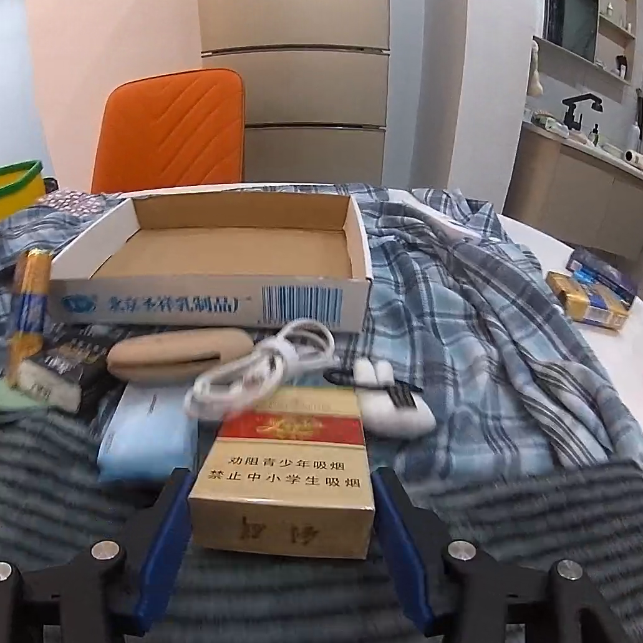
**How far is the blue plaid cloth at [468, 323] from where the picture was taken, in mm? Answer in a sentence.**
The depth of the blue plaid cloth at [468, 323] is 268 mm.

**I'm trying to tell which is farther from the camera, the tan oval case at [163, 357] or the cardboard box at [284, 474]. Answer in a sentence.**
Of the tan oval case at [163, 357] and the cardboard box at [284, 474], the more remote from the camera is the tan oval case.

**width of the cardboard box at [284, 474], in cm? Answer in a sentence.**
The width of the cardboard box at [284, 474] is 5.2 cm.

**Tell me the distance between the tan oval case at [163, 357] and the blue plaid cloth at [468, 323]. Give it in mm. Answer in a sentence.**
The real-world distance between the tan oval case at [163, 357] and the blue plaid cloth at [468, 323] is approximately 220 mm.

